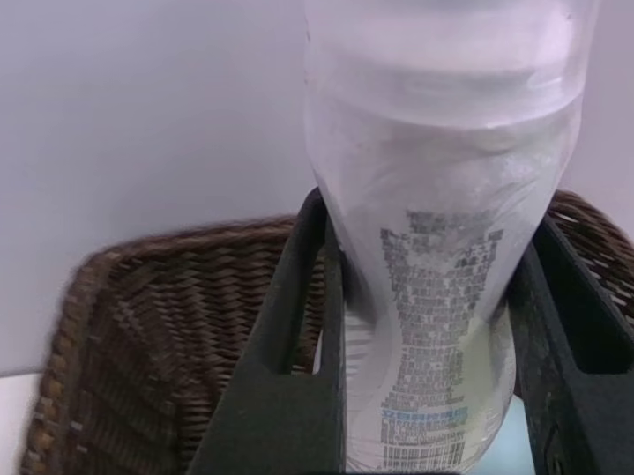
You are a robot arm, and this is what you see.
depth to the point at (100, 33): 25.2 cm
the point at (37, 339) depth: 37.9 cm
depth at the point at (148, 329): 33.6 cm
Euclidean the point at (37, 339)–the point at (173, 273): 12.1 cm
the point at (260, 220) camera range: 32.8 cm
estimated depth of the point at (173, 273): 32.4 cm
